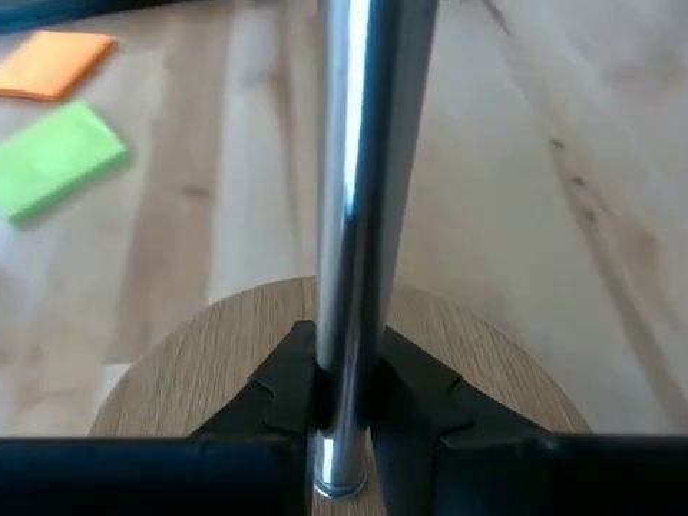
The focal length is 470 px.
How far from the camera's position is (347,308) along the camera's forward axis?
7.0 cm

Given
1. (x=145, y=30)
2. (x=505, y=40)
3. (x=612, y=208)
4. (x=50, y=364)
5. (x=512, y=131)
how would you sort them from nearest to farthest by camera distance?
1. (x=50, y=364)
2. (x=612, y=208)
3. (x=512, y=131)
4. (x=505, y=40)
5. (x=145, y=30)

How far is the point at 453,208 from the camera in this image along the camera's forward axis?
9.39 inches

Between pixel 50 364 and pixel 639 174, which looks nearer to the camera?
pixel 50 364

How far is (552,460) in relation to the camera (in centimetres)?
3.9

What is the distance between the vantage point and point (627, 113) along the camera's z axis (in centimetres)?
26.9

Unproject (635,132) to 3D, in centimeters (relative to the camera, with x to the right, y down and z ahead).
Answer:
(15.5, -6.7, 26.0)

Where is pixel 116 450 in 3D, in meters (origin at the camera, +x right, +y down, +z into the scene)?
(-0.017, 0.014, 0.033)

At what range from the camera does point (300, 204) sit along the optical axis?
249 mm

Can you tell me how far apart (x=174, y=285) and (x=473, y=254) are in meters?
0.14

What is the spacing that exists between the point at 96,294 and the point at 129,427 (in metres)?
0.14

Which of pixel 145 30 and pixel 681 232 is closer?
pixel 681 232

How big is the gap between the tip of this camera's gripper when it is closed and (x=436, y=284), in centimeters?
11.1

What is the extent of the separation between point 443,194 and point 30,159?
26.7 cm

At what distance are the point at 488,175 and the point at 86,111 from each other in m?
0.28

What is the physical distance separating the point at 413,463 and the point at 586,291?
16.6 cm

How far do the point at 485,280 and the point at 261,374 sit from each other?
0.16 metres

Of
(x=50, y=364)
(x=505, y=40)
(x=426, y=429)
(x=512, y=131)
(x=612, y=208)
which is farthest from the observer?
(x=505, y=40)

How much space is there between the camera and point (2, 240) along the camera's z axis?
254mm

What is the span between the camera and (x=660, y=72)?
288mm

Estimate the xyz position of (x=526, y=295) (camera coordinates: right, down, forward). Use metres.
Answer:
(0.078, 0.016, 0.206)

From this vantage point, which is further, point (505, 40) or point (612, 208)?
point (505, 40)

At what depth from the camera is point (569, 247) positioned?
21.9 cm

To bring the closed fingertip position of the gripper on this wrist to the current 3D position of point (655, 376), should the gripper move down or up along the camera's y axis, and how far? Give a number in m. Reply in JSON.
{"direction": "down", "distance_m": 0.024}

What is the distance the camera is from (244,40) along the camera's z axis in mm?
362

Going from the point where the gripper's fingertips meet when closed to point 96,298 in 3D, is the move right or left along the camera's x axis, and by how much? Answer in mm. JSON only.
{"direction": "left", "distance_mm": 125}

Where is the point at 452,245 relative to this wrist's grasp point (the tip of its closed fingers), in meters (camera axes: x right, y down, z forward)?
(0.050, -0.026, 0.115)
